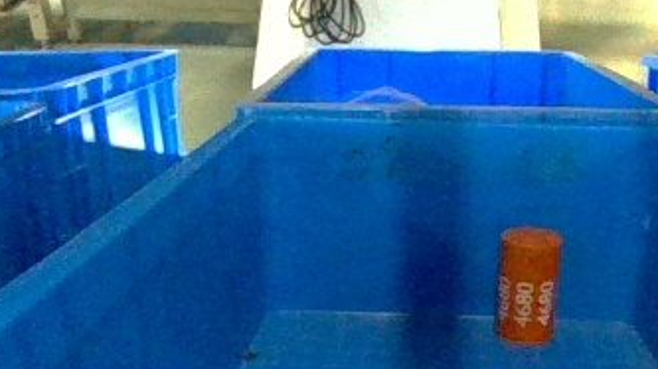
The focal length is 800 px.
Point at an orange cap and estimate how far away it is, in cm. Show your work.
Location: (530, 247)
Opposite edges: (521, 342), (533, 228)
Span in pixels = √((533 - 521)² + (342 - 228)²) = 115 px
Physical span ≈ 8.5 cm
Distance = focal length × physical span / span in pixels = 800 × 8.5 / 115 = 59.1 cm
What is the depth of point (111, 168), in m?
0.819
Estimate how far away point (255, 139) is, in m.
0.578
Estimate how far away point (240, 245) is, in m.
0.541
